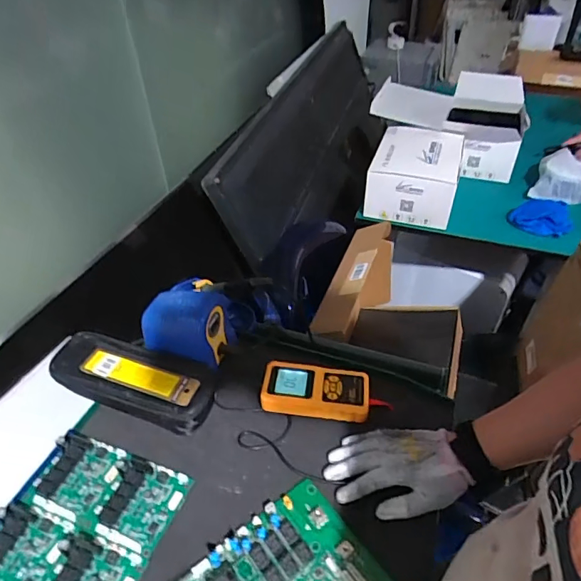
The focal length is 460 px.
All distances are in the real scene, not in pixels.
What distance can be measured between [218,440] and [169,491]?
83 mm

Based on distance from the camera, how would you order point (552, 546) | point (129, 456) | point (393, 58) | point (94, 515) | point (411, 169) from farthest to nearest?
point (393, 58)
point (411, 169)
point (129, 456)
point (94, 515)
point (552, 546)

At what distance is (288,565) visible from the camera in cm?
46.5

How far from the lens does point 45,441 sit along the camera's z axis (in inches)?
32.37

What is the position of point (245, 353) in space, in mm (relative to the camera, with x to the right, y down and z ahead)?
(-65, 91, 658)

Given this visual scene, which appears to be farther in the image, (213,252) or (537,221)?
(213,252)

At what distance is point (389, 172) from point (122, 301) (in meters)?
1.150

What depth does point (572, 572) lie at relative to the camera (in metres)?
0.219

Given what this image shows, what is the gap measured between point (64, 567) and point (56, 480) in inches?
4.10

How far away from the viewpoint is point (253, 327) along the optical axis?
75.5 centimetres

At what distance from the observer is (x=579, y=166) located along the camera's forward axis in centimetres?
108.8

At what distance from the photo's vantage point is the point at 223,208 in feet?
3.633

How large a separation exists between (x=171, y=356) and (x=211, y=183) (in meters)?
0.535

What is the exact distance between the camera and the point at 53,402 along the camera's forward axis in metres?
0.828

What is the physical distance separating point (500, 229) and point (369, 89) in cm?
107.9

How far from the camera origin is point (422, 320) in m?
1.105

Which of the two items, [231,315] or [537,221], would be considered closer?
[231,315]

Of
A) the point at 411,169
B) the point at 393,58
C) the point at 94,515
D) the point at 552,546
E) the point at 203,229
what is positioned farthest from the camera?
the point at 393,58

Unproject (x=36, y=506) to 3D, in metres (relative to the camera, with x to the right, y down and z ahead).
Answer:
(-0.293, 0.249, 0.526)

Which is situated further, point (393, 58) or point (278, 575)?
point (393, 58)

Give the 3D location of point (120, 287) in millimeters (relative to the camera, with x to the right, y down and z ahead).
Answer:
(-620, -12, 1667)

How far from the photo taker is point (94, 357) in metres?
0.636

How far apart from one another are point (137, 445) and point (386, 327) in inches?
26.90
